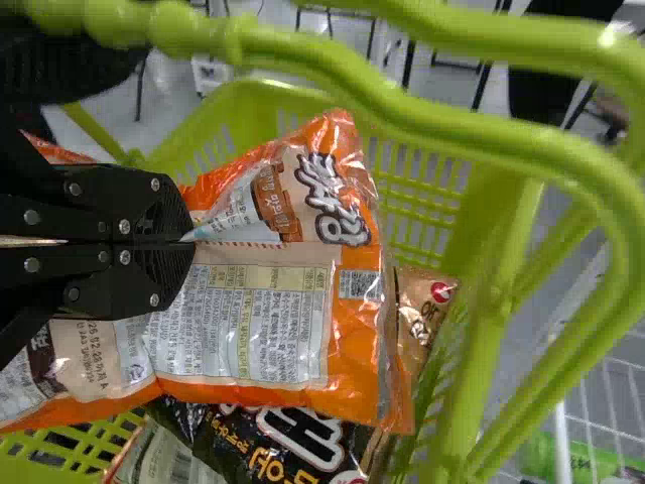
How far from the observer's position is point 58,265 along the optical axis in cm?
10.3

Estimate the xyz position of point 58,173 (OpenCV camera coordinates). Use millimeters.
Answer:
(-72, -18, 105)

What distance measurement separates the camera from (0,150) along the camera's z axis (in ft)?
0.302

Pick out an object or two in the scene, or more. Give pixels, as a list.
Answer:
- black bag [246, 445]
- brown bag [419, 314]
- orange snack bag [263, 339]
- green basket [493, 262]

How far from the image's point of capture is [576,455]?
0.531 m

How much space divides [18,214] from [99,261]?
2.7 centimetres

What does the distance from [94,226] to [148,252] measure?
26mm

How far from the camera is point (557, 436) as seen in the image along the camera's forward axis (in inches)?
14.15

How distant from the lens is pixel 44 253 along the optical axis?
99 millimetres

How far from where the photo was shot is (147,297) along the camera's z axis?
0.459 feet

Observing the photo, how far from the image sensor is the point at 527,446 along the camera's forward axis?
0.570 m

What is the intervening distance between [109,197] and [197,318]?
58 millimetres

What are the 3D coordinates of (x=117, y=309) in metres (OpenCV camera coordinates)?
(-0.067, 0.022, 0.125)

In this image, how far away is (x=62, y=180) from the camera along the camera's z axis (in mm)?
106
